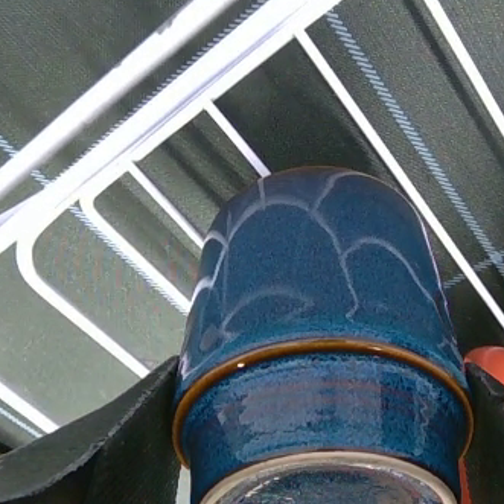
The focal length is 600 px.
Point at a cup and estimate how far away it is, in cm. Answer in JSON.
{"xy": [323, 419], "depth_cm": 10.1}
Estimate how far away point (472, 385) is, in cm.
12.9
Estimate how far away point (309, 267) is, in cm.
12.2
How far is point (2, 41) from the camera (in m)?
0.17
